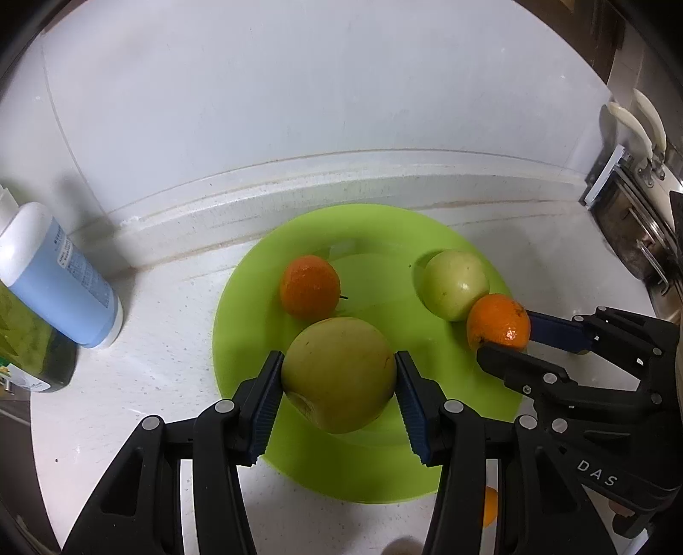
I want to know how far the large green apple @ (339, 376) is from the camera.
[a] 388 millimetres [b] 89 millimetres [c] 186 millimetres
b
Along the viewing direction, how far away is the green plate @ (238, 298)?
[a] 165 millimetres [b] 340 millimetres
a
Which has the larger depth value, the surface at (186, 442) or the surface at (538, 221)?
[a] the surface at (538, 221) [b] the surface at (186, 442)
a
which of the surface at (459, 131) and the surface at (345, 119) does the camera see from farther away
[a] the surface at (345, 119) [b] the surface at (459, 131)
b
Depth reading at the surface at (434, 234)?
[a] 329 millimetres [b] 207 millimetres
b
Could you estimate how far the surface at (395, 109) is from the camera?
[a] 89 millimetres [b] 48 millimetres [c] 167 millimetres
c
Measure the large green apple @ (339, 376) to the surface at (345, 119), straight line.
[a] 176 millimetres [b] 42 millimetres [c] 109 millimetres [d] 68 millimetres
a
